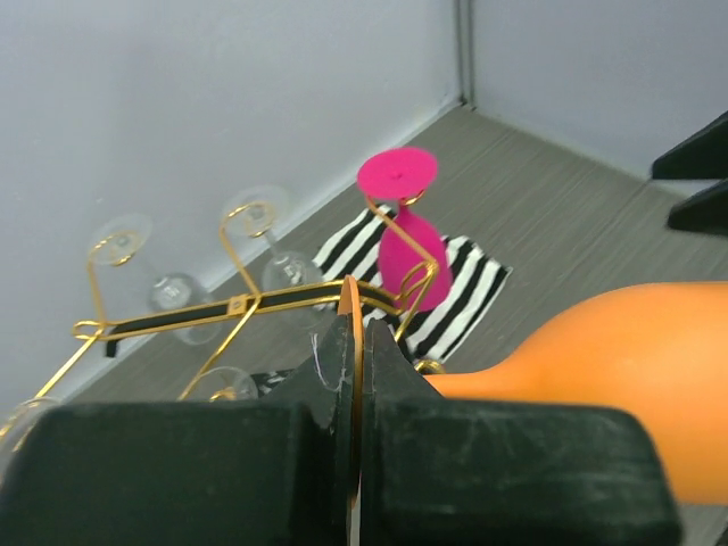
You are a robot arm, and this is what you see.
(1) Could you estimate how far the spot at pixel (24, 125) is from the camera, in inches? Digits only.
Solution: 19.7
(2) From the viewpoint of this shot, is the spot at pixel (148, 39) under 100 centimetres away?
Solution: yes
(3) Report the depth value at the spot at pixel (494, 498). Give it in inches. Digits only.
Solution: 1.2
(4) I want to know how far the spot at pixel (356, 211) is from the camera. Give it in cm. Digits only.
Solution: 81.1
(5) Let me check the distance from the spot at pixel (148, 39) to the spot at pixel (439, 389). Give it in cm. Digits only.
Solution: 58.1
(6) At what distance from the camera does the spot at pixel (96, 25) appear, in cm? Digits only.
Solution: 49.7
